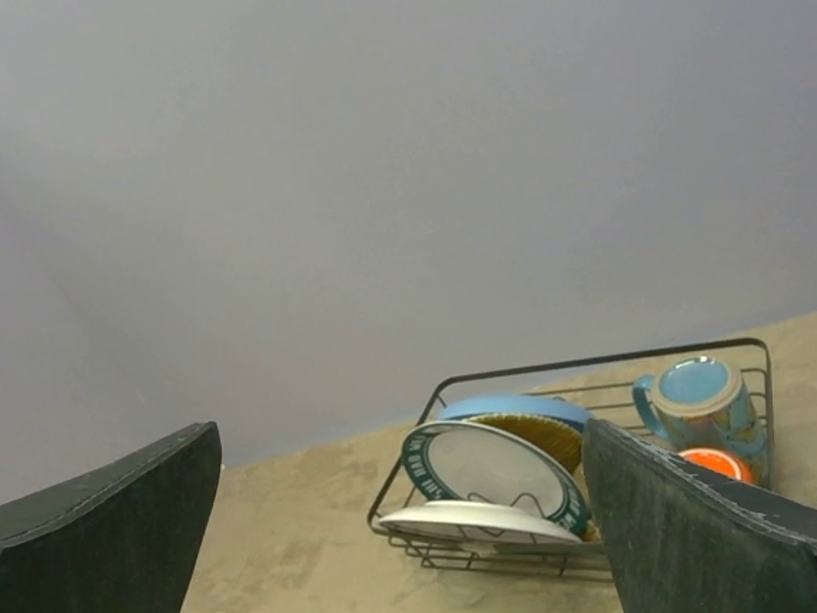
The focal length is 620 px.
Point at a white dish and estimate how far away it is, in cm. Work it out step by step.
Location: (482, 522)
Edge pixels: (389, 514), (567, 530)
Apparent size = sqrt((567 - 389)^2 + (530 - 514)^2) = 179 px
Actual size: about 16.2 cm
Distance = focal length * actual size / apparent size = 620 * 16.2 / 179 = 56.1 cm
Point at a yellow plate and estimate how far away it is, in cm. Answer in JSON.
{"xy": [534, 430], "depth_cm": 62.9}
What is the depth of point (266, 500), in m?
1.01
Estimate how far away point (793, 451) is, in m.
0.63
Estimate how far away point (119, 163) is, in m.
0.92
